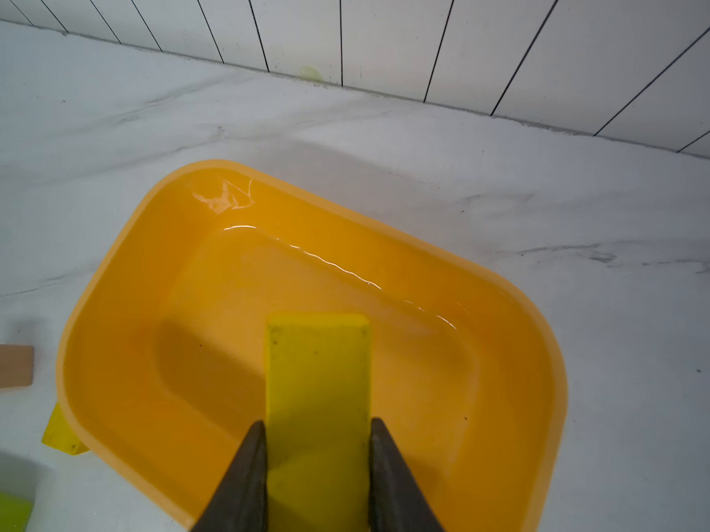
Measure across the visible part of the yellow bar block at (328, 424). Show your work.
Real span ≈ 2.9 cm
Edge pixels: (265, 424), (369, 425)
Span in the image = √((369 − 265)² + (425 − 424)²) = 104 px
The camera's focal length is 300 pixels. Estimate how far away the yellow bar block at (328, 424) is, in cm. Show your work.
Depth = focal length × real span ÷ span in the image = 300 × 2.9 ÷ 104 = 8.4 cm
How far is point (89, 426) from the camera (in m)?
0.157
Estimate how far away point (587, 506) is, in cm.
17.5
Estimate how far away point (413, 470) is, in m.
0.187
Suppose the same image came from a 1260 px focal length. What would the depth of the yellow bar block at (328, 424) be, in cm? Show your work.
Depth = focal length × real span ÷ span in the image = 1260 × 2.9 ÷ 104 = 35.1 cm
